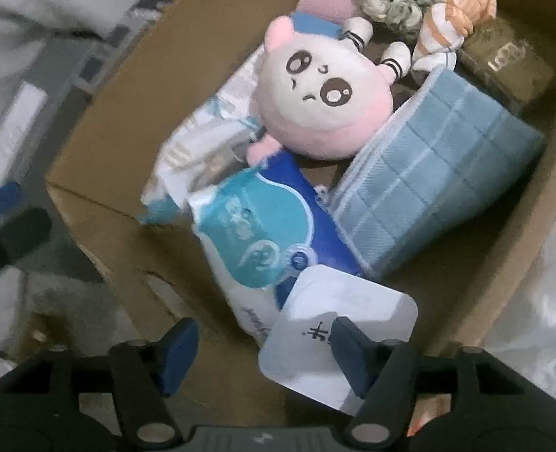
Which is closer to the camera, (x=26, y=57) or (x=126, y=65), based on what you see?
(x=126, y=65)

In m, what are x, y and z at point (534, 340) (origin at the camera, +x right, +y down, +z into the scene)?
(0.111, 0.047, 0.122)

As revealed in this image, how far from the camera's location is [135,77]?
0.921ft

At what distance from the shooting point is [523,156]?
0.185 metres

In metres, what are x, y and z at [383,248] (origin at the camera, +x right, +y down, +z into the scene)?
(0.067, 0.014, 0.224)

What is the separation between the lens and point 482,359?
0.263 ft

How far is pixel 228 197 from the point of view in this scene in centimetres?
26.7

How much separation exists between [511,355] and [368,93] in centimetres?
18.7

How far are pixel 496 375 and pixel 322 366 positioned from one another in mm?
118

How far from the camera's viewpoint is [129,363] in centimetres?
8.1

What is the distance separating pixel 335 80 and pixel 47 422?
0.801 feet

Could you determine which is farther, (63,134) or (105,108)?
(63,134)

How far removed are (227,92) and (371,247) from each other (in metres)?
0.196

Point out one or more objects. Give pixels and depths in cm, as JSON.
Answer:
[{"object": "plush", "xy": [320, 94], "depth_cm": 23.6}, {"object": "white pouch", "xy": [306, 358], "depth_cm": 18.5}]

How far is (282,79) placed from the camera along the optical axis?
24.6 centimetres

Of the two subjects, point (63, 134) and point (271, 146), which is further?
point (63, 134)

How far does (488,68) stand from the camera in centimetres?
23.5

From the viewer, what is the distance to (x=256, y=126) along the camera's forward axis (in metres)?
0.275
